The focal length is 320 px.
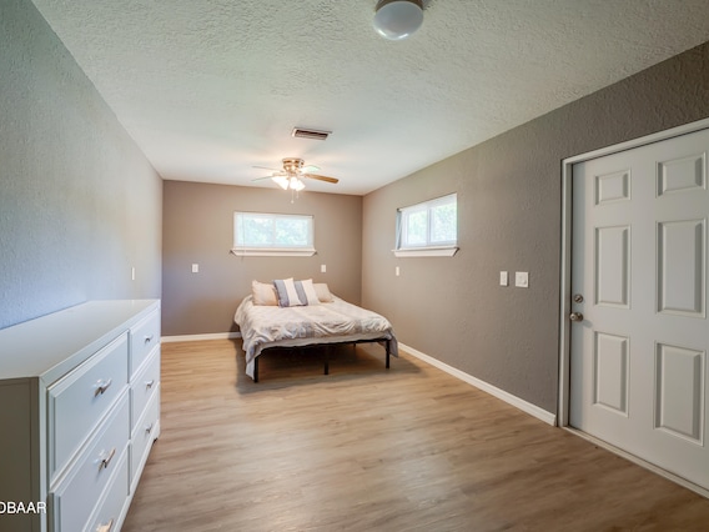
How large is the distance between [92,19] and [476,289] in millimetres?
3266

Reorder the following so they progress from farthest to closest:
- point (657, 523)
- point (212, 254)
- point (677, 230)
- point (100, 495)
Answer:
1. point (212, 254)
2. point (677, 230)
3. point (657, 523)
4. point (100, 495)

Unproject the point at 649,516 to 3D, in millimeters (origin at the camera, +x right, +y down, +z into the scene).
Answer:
(1404, 1193, 1573)

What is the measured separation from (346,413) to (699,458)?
81.0 inches

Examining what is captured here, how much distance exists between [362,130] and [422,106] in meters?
0.62

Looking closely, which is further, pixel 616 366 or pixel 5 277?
pixel 616 366

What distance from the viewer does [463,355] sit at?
10.8ft

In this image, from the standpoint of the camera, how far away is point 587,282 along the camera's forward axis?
2300 millimetres

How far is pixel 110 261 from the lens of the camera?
93.7 inches

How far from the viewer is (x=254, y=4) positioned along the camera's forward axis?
4.66 ft

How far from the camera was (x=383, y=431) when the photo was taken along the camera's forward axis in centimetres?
228

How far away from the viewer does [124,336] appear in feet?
4.45

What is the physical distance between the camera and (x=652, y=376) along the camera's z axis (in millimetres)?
1954

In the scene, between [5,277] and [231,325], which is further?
[231,325]

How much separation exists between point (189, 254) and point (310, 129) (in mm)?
2964

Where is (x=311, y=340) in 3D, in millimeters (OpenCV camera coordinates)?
(-452, 769, 3317)

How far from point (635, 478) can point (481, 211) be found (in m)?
2.17

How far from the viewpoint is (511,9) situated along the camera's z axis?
148 centimetres

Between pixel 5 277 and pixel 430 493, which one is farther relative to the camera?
pixel 430 493

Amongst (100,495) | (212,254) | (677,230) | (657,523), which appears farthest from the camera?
(212,254)

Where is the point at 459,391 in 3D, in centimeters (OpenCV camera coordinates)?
(97, 116, 301)

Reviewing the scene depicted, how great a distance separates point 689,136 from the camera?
180 cm

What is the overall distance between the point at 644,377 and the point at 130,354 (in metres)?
2.83
